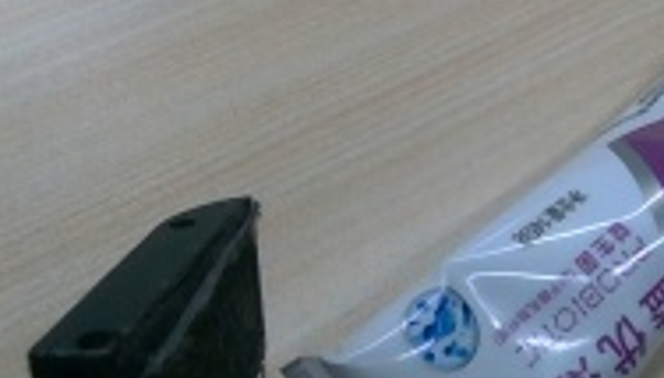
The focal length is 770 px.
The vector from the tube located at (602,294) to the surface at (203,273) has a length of 67 mm.
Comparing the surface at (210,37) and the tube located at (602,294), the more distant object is the surface at (210,37).
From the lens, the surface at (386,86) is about 173 mm away.
